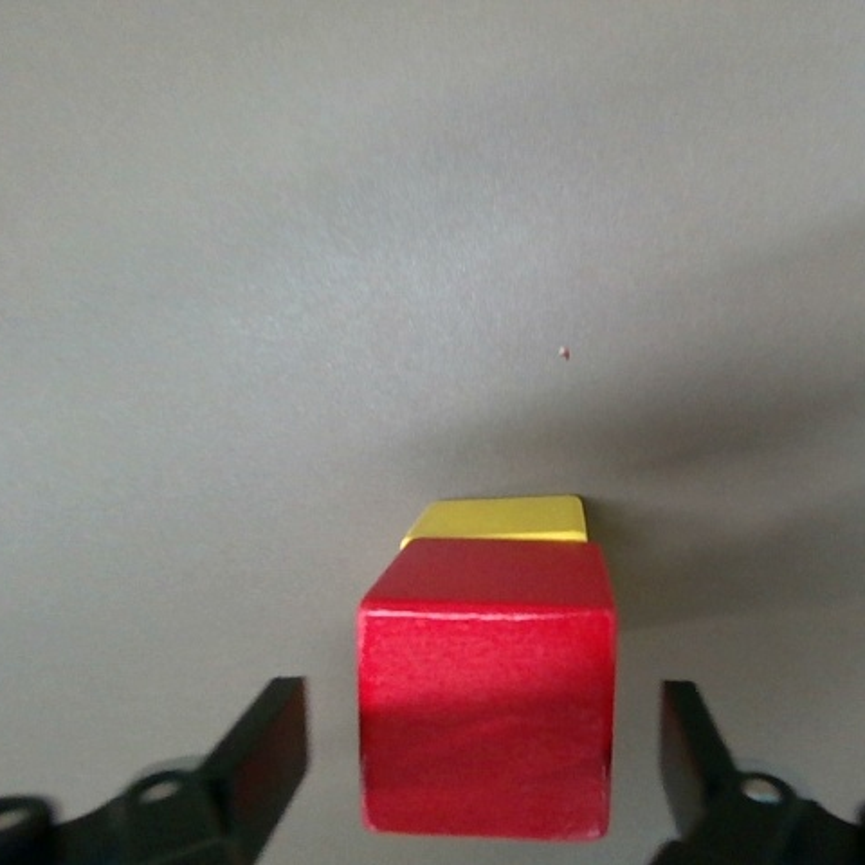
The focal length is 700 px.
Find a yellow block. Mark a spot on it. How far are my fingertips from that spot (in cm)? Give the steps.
Where the fingertips would meet: at (484, 704), depth ≈ 16.4 cm
Yellow block: at (496, 521), depth ≈ 20.3 cm
Forward = object depth - fingertip depth = 20.3 - 16.4 = 3.9 cm
Right of the fingertips ≈ 0.1 cm
Down from the fingertips ≈ -3.9 cm
Straight-line distance = √(forward² + right² + down²) = √(3.9² + 0.1² + (-3.9)²) = 5.5 cm
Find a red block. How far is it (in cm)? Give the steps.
Position in the image: (489, 694)
Edges: (359, 685), (613, 692)
Span in pixels = √((613 - 359)² + (692 - 685)²) = 254 px
Real span ≈ 4.9 cm
Distance = focal length · real span / span in pixels = 700 · 4.9 / 254 = 13.5 cm
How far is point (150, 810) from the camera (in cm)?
10.3
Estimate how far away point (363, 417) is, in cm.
22.7
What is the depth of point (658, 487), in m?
0.23
